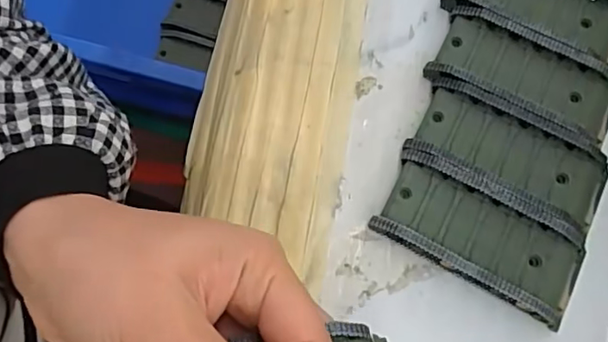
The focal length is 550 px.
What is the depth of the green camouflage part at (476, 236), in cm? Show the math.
Opposite edges: (391, 190), (572, 291)
True size ≈ 9.8 cm
Apparent size = √((572 - 391)² + (291 - 190)²) = 207 px
Depth = focal length × true size / apparent size = 550 × 9.8 / 207 = 26.0 cm
